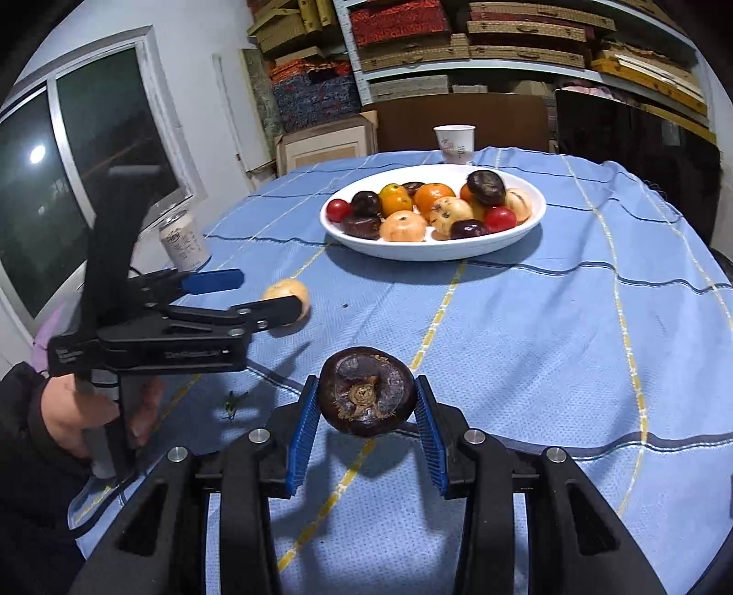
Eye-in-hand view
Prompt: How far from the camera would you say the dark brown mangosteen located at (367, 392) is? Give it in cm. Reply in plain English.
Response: The camera sees the dark brown mangosteen located at (367, 392) at a depth of 10.7 centimetres.

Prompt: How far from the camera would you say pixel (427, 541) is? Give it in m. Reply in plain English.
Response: The z-distance from the camera to pixel (427, 541) is 0.096 metres.

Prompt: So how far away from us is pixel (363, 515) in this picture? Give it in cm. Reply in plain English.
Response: Seen from the camera, pixel (363, 515) lies at a depth of 11.2 centimetres.

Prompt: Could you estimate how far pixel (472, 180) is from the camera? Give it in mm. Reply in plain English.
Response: The distance between the lens and pixel (472, 180) is 240 millimetres.

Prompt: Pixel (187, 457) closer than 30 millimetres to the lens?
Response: no

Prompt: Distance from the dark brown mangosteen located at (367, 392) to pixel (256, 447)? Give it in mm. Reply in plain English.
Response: In the real scene, pixel (256, 447) and the dark brown mangosteen located at (367, 392) are separated by 49 millimetres, point to point.

